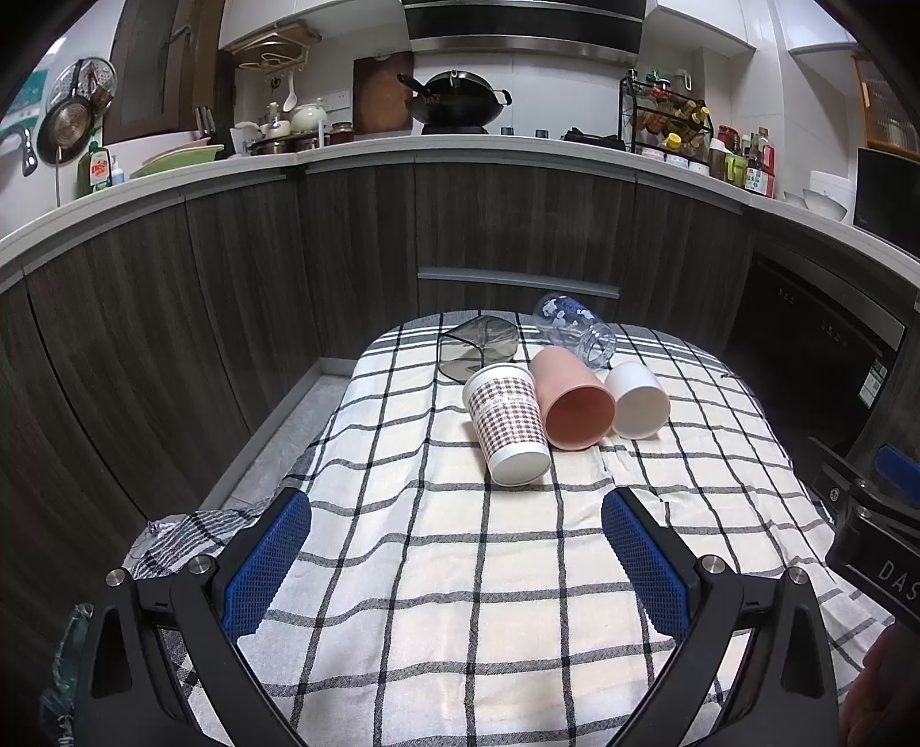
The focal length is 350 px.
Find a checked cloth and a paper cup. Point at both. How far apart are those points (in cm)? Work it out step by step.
Checked cloth: at (442, 605), depth ~ 20.6 cm
Paper cup: at (499, 397), depth ~ 30.3 cm
Offset across the image ~ 14.5 cm
Depth offset = 30.3 - 20.6 = 9.7 cm
Straight-line distance = sqrt(offset across the image**2 + depth offset**2) = sqrt(14.5**2 + 9.7**2) = 17.4 cm
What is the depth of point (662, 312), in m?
0.91
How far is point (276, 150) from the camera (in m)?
1.12
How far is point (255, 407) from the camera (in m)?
0.90
